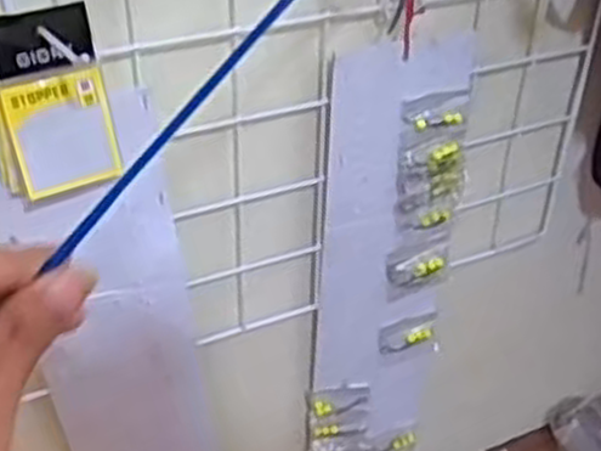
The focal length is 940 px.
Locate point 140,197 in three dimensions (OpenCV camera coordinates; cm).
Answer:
(-9.2, -1.6, 55.5)

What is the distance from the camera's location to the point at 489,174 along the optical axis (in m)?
0.704

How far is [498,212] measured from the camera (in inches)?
29.15

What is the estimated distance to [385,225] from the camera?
654mm

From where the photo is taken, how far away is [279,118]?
59.2cm

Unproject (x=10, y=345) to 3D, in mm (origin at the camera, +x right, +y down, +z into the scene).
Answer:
(-85, 36, 284)

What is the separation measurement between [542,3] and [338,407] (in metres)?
0.355

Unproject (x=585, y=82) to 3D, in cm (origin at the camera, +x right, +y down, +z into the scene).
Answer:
(21.4, -10.7, 68.9)

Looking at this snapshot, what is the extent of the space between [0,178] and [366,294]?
28.6 cm

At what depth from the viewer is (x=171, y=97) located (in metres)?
0.557

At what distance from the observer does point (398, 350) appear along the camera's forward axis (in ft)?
2.445

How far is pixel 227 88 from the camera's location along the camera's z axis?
0.565m

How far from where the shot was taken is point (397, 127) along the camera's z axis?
610mm

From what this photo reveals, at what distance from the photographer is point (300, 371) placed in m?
0.765

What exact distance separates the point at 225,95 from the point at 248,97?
1.4 cm

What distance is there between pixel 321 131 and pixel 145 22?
14.1 centimetres
